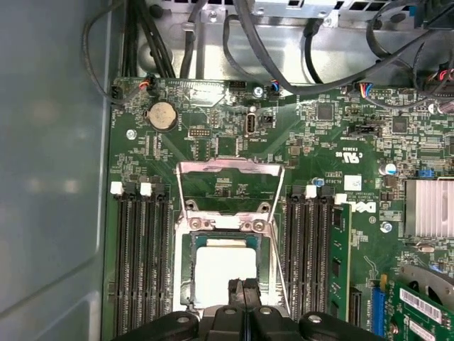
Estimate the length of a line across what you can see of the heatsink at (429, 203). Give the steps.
Real size ≈ 4.1 cm
Edges: (429, 180), (429, 236)
Apparent size = 236 − 180 = 56 px
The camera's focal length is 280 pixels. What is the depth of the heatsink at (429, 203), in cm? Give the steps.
Depth = focal length × real size ÷ apparent size = 280 × 4.1 ÷ 56 = 20.5 cm
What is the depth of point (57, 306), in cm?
15.5
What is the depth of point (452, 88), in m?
0.21
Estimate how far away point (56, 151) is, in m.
0.15
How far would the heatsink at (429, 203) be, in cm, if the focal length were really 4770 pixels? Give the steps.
Depth = focal length × real size ÷ apparent size = 4770 × 4.1 ÷ 56 = 349.2 cm
